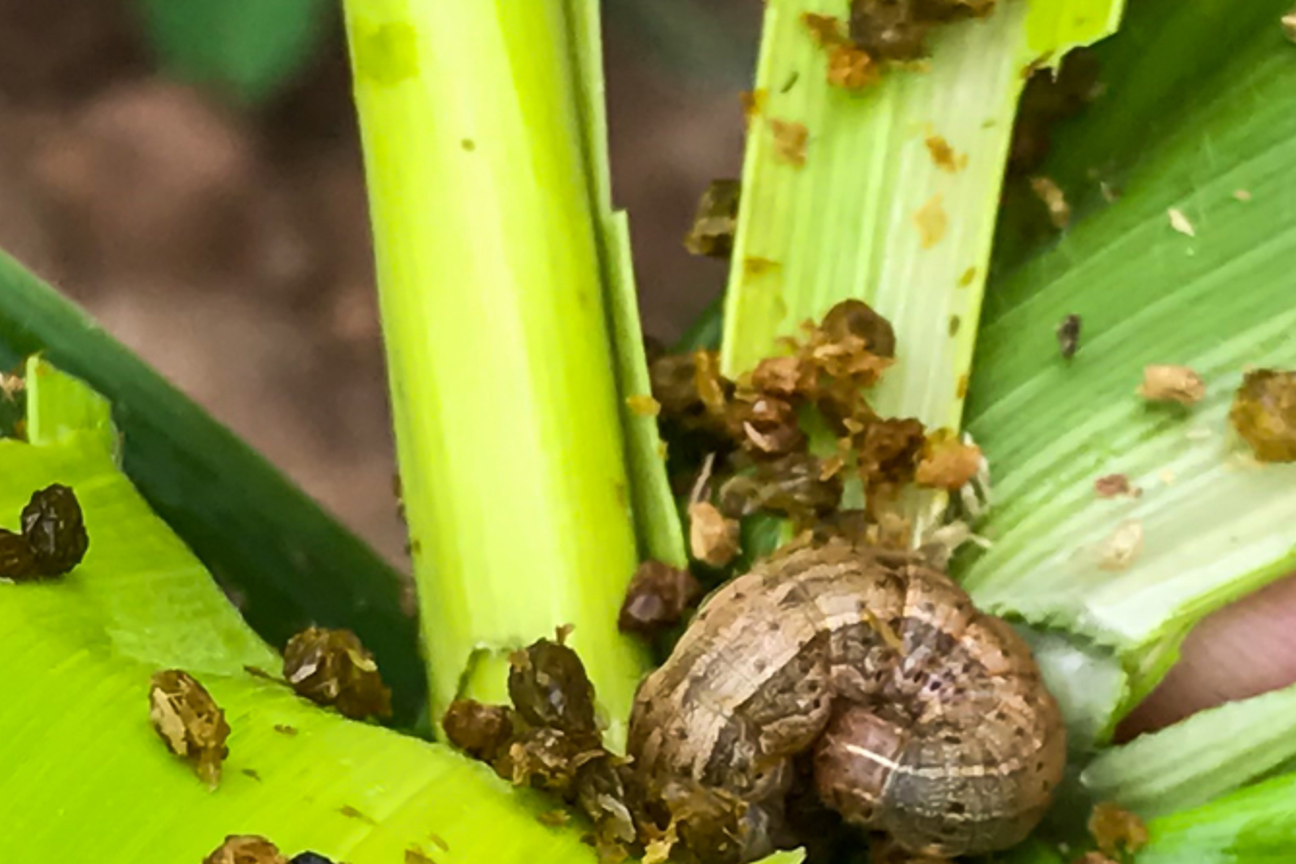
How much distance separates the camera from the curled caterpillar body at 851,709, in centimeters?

I'd say 7.7 centimeters.

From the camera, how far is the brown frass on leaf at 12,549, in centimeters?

I'd say 7.0 centimeters.

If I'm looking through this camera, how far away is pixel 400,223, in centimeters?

8.0 centimeters from the camera.

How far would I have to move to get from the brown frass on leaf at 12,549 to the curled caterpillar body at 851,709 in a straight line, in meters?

Around 0.031 meters.

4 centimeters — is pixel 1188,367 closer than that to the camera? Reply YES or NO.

NO

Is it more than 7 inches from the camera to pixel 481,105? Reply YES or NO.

NO

